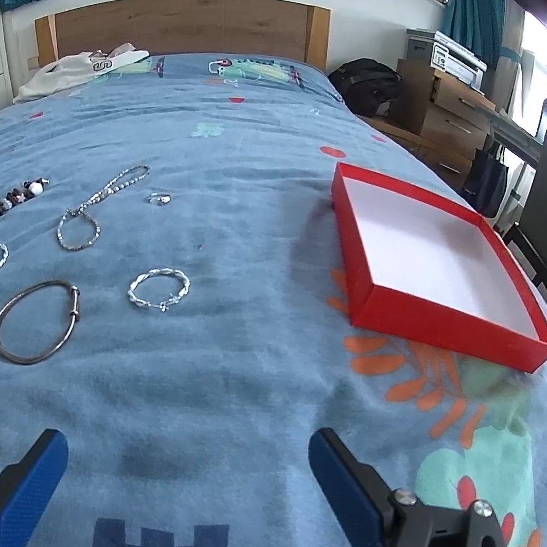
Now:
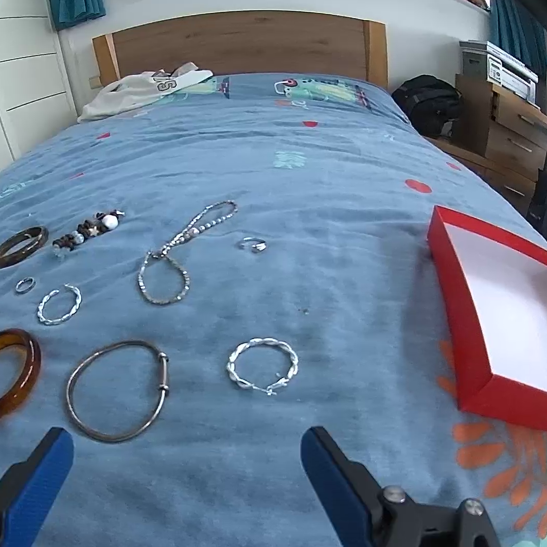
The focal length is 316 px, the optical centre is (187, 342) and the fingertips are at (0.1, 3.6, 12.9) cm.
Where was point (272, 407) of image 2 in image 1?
[166, 320]
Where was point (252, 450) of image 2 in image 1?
[149, 355]
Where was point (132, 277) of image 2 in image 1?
[52, 231]
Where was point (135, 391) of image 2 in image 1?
[50, 320]
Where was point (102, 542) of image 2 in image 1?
[21, 449]
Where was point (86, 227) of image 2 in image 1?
[14, 195]
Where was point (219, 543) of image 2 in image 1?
[123, 439]
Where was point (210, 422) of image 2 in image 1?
[111, 335]
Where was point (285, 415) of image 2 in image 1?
[177, 325]
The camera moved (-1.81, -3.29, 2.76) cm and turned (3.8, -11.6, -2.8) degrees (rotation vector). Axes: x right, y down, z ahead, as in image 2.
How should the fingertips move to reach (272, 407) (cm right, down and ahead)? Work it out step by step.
Match in image 1: (166, 320)
Lens distortion: small
With the camera's turn undone = (166, 320) rotated by (-3.8, 11.6, 2.8) degrees = (231, 342)
Shift in y = 342 - 407 = -65 px
Pixels from centre = 342 - 342 = 0 px
Depth = (focal length * move down - pixels from centre * move ahead) / shift = (316 * (-3.29) - 0 * 2.76) / (-65) = (-1039.64 - 0) / (-65) = -1039.64 / (-65) = 16.0 cm
Right of the camera: about 4.5 cm
Down from the camera: about 3.4 cm
From the fingertips = (right, down, depth) - fingertips = (4.5, 3.4, 16.0) - (0.1, 3.6, 12.9) = (4.4, -0.2, 3.1) cm
Is that point where the fingertips would close? no
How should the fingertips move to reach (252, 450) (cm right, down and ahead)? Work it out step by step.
Match in image 1: (149, 355)
Lens distortion: too large to triangulate
Depth by eye: about 14.1 cm
Right of the camera: about 3.1 cm
Down from the camera: about 5.1 cm
From the fingertips = (right, down, depth) - fingertips = (3.1, 5.1, 14.1) - (0.1, 3.6, 12.9) = (3.0, 1.5, 1.2) cm
Is that point where the fingertips would close? maybe
